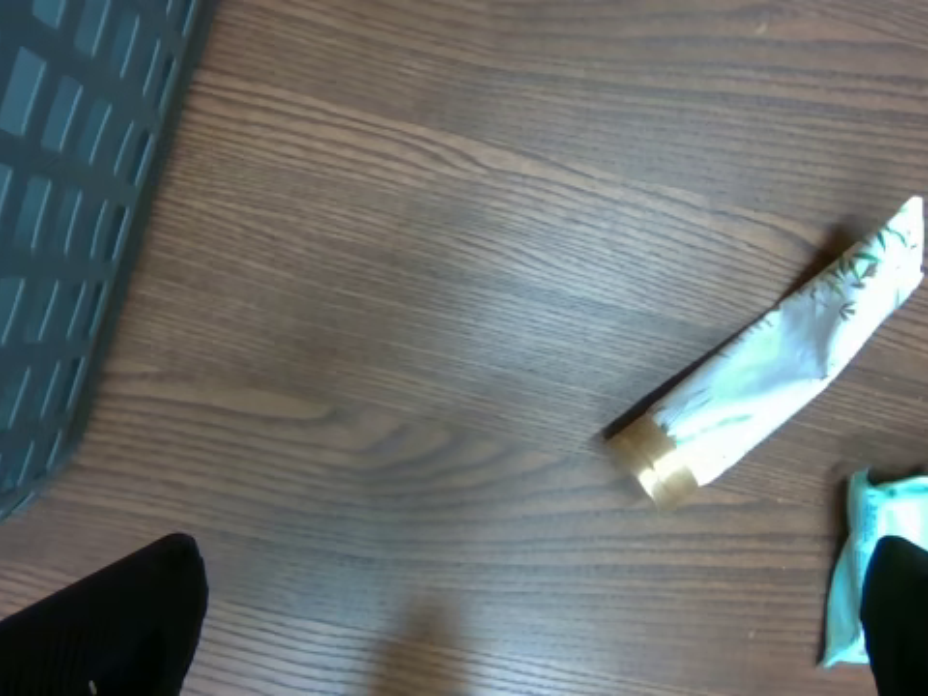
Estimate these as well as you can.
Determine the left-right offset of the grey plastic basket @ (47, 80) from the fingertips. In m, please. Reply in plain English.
For the grey plastic basket @ (47, 80): 0.164m left.
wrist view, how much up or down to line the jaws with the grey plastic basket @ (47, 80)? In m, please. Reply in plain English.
Roughly 0.062m up.
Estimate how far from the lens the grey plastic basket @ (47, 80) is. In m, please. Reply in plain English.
I'd say 0.214m.
